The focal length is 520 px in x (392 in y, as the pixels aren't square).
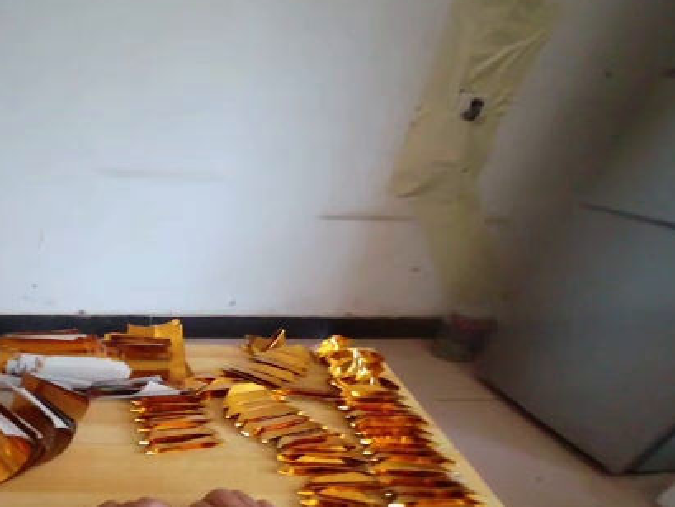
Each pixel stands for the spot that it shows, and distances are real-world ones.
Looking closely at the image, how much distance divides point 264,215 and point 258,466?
1.377 metres

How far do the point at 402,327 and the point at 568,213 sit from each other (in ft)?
2.272

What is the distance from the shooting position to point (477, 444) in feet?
4.909

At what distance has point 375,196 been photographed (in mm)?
1841

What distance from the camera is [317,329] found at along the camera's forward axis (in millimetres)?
2059

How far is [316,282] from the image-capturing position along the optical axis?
1909 millimetres

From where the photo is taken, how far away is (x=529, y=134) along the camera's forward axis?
1770 millimetres

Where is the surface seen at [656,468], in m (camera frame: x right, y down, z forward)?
(0.794, 0.728, 1.476)

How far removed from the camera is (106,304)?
1665mm

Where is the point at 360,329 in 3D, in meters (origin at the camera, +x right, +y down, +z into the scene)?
(0.091, 0.369, 2.039)

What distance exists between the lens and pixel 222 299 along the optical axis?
71.06 inches

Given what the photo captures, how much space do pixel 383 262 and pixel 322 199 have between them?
0.374 metres

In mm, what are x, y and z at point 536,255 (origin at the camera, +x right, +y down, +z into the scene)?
(549, 34, 1817)

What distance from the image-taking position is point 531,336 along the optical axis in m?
1.753

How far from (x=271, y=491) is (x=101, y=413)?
241 mm

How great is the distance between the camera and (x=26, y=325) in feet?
5.112
